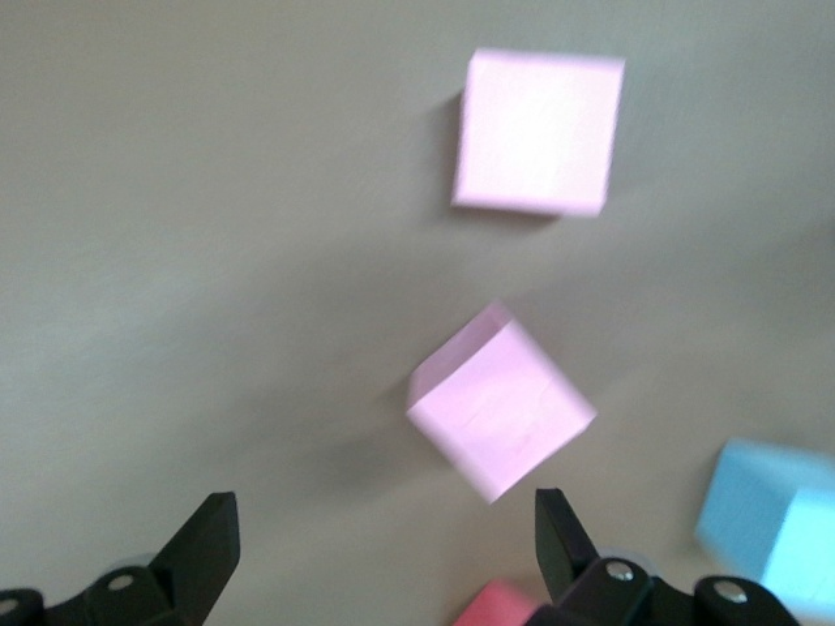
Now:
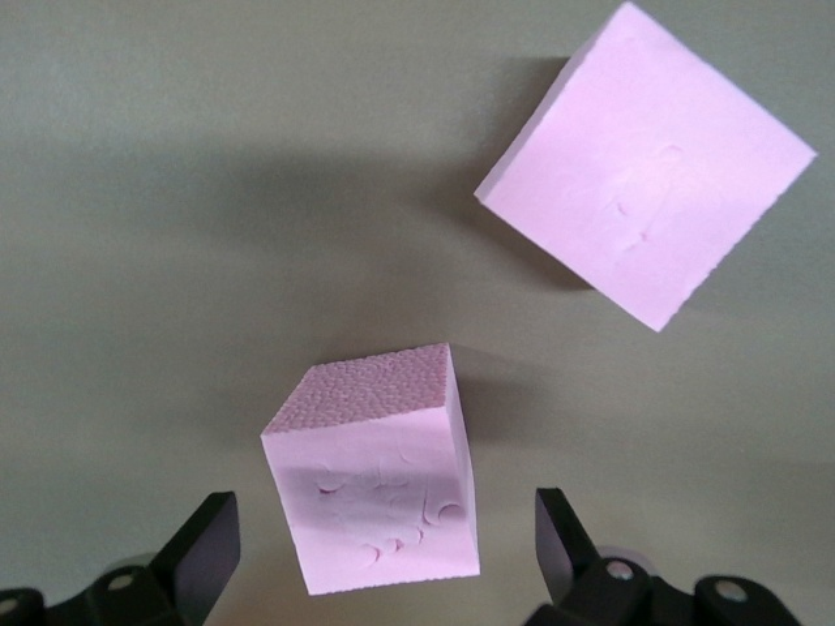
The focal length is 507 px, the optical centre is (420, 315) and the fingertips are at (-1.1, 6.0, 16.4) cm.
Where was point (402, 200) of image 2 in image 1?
[415, 228]
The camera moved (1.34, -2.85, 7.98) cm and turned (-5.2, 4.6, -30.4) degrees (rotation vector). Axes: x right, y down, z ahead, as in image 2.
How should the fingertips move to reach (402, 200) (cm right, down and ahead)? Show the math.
In image 1: (415, 228)
Lens distortion: small
Without the rotation = (415, 228) rotated by (5.2, -4.6, 30.4) degrees = (433, 181)
Disparity in x = 433 − 402 = 31 px
Pixels from centre = 433 − 420 = 13 px
Depth = (focal length × move right − pixels from centre × move ahead) / disparity = (507 × 1.34 − 13 × 7.98) / 31 = (679.38 − 103.74) / 31 = 575.64 / 31 = 18.6 cm
Right of the camera = (x − centre x) × depth / focal length = (402 − 420) × 18.6 / 507 = -0.7 cm
Down from the camera = (y − centre y) × depth / focal length = (200 − 315) × 18.6 / 507 = -4.2 cm
From the fingertips = (right, down, depth) − fingertips = (-0.7, -4.2, 18.6) − (-1.1, 6.0, 16.4) = (0.4, -10.2, 2.2) cm
Between the fingers? no
